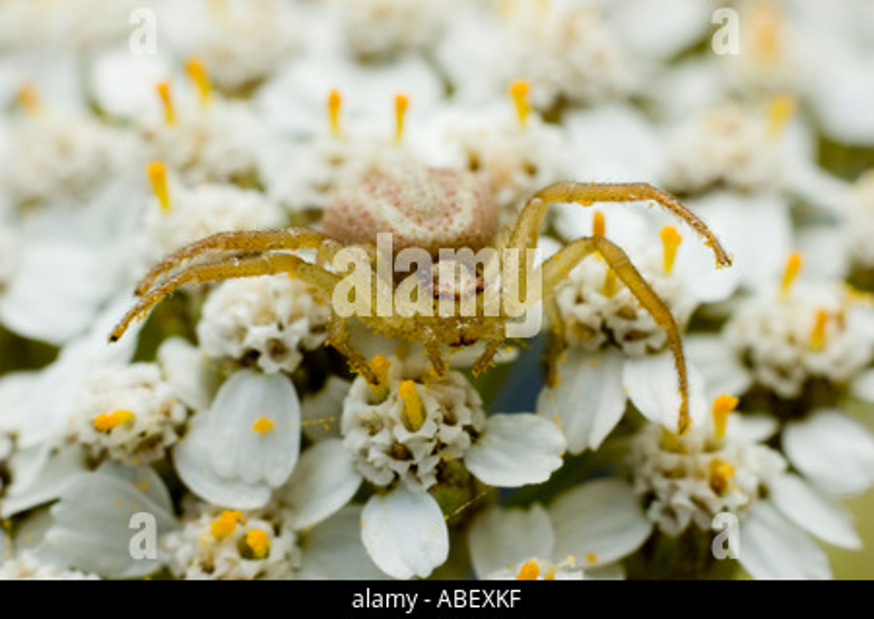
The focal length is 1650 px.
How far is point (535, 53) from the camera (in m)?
0.039
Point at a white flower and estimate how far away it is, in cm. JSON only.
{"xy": [626, 336], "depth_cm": 3.2}
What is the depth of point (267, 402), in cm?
3.1
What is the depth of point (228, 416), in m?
0.031
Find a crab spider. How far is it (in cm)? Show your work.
Pixel: (426, 231)
Edge pixels: (164, 260), (729, 260)
Size in the image = 729 - 164 = 565 px
True size ≈ 1.1 cm
Distance = focal length · true size / size in the image = 1650 · 1.1 / 565 = 3.2 cm
